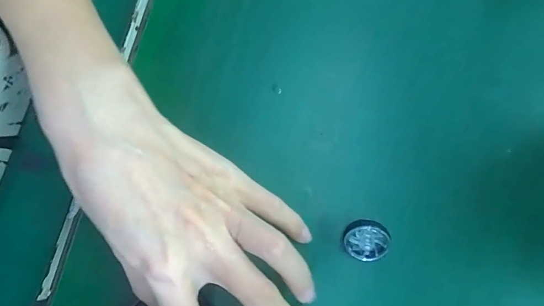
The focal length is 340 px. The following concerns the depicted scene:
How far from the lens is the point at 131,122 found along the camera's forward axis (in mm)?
158

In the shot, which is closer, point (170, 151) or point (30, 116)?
point (170, 151)

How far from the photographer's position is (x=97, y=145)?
0.150 metres

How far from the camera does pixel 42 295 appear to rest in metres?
0.213

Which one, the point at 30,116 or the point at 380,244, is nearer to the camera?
the point at 380,244

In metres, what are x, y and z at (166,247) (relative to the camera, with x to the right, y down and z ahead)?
(-0.047, 0.042, 0.150)

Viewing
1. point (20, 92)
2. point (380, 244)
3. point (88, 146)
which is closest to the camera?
point (88, 146)

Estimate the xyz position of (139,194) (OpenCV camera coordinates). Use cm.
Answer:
(-5.9, 1.9, 15.2)

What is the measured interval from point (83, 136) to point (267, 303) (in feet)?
0.375

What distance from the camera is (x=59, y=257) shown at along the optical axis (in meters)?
0.218

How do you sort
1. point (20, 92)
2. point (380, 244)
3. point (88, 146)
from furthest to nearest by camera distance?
point (20, 92), point (380, 244), point (88, 146)

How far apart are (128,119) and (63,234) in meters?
0.114

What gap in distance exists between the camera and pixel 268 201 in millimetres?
183

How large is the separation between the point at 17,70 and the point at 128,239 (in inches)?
5.46

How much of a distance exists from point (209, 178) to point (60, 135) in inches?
2.72

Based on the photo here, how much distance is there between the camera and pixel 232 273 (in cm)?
16.1

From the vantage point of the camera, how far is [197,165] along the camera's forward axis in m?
0.171

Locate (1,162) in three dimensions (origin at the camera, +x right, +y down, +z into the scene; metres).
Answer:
(-0.170, 0.006, 0.214)

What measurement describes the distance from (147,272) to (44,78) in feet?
0.327

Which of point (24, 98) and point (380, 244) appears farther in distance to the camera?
point (24, 98)

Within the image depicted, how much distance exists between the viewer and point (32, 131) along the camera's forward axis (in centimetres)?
23.6

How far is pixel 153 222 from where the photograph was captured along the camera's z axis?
15.1 cm

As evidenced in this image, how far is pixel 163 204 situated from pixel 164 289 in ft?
0.124
